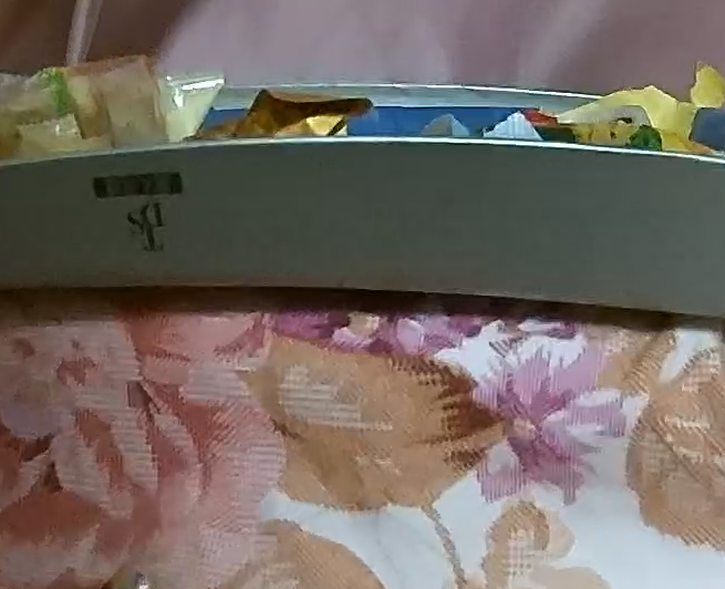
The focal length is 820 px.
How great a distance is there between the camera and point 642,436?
175 millimetres

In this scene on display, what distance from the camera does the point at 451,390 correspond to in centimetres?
18.7

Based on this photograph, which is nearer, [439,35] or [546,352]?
[546,352]

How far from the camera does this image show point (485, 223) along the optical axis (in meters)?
0.181

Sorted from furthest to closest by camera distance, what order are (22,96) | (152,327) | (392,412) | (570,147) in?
(22,96) > (152,327) > (392,412) > (570,147)

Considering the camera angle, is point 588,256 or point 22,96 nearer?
point 588,256

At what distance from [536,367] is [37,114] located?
17.9 centimetres

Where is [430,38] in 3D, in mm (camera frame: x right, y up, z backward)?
(38, 151, -461)

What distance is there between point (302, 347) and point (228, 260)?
0.092 ft

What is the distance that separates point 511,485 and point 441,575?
0.027m

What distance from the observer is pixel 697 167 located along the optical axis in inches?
6.55

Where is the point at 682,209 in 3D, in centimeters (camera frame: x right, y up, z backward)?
(6.9, 2.1, -17.0)

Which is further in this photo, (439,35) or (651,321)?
(439,35)

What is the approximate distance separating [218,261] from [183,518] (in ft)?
0.222

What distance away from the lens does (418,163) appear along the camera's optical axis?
0.177m

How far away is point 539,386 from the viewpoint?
0.183m

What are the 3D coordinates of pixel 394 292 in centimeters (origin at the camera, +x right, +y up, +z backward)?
(0.8, 0.0, -20.4)

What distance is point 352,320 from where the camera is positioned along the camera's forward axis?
201 millimetres

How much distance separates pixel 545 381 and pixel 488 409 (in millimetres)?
15

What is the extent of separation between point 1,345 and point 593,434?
0.558ft

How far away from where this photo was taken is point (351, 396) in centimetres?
19.5

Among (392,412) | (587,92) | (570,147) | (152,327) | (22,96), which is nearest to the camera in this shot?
(570,147)

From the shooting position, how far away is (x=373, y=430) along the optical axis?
193 millimetres
